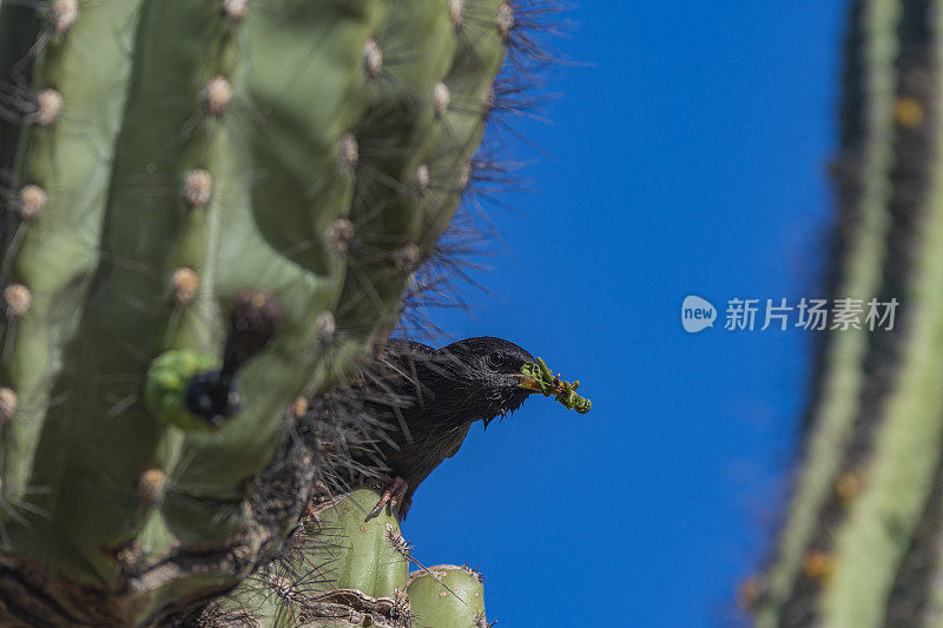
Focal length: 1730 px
Input: Measure how far the black bird seen at column 423, row 407 and pixel column 901, row 248 are from each other.
Output: I'd say 26.9 centimeters.
Input: Depth of the black bird from the viewer?
Output: The black bird sits about 75.3 centimeters away.
Input: Distance between pixel column 178, row 139 and pixel column 77, row 146 please
Output: About 3.1 centimeters, straight-line.
Input: Distance of pixel column 178, row 139 from the lens?
Output: 51.1 centimeters, roughly.
Input: Depth to pixel column 901, row 248, please.
Output: 54.3 centimeters or so.
Input: What is the depth value of pixel column 160, row 215?
Output: 51.0 centimeters or so.
Input: Compute the depth of pixel column 77, row 146 in camera coordinates.
Output: Looks like 51.4 centimeters.
